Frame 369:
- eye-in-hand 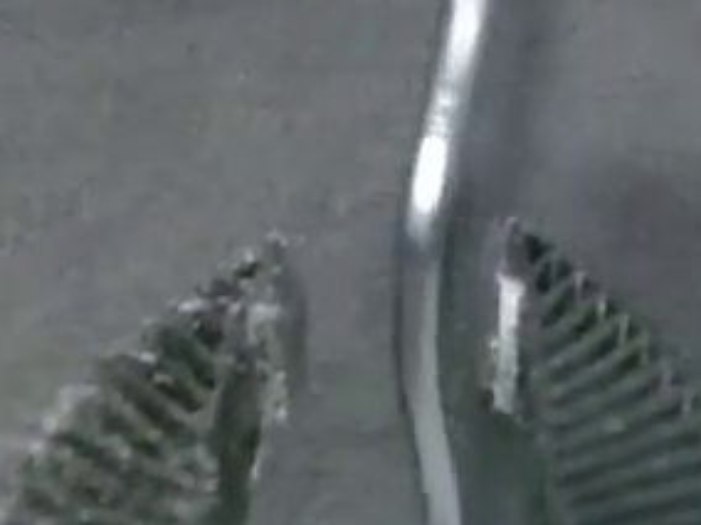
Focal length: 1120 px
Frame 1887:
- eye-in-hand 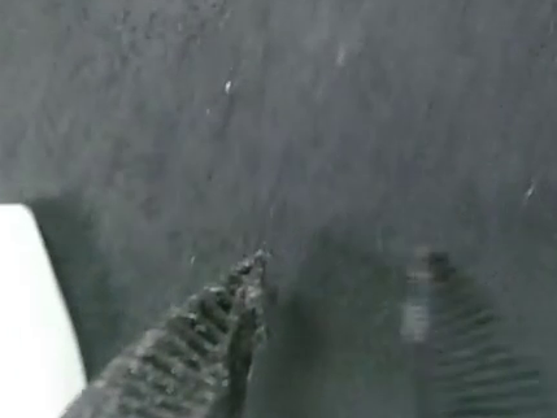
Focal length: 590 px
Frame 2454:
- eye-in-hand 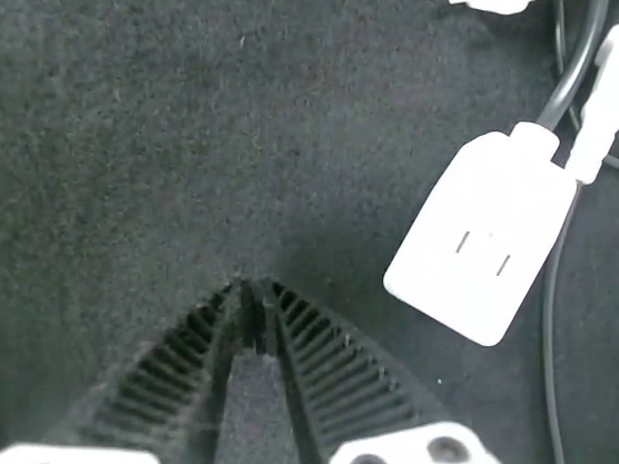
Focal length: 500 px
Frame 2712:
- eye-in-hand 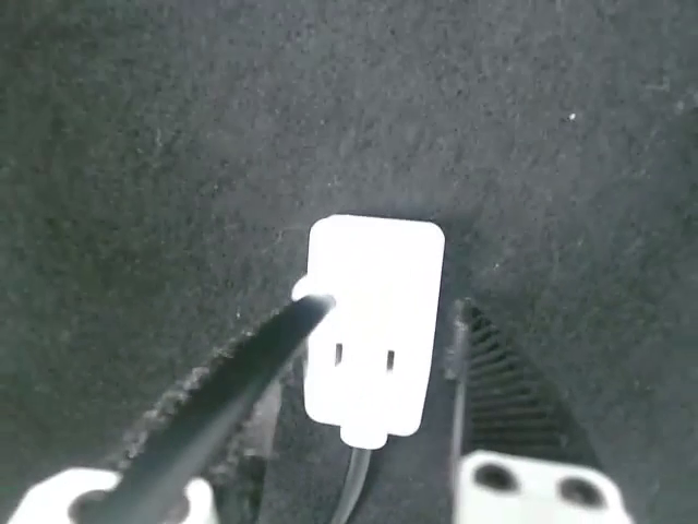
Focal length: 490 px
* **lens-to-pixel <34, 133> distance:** 12.5 cm.
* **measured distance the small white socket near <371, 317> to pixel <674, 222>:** 8.2 cm.
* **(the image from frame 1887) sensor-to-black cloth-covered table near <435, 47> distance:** 13.6 cm.
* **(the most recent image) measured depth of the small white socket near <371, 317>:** 11.4 cm.
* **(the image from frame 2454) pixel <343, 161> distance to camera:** 14.4 cm.
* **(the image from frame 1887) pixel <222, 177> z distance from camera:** 13.8 cm.
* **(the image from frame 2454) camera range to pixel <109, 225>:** 14.1 cm.
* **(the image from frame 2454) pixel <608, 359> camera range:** 15.2 cm.
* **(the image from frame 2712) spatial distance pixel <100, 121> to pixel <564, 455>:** 12.5 cm.
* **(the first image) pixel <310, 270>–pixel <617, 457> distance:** 6.7 cm.
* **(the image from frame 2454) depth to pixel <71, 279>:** 14.1 cm.
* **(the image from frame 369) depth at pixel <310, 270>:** 15.6 cm.
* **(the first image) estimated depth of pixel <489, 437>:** 16.4 cm.
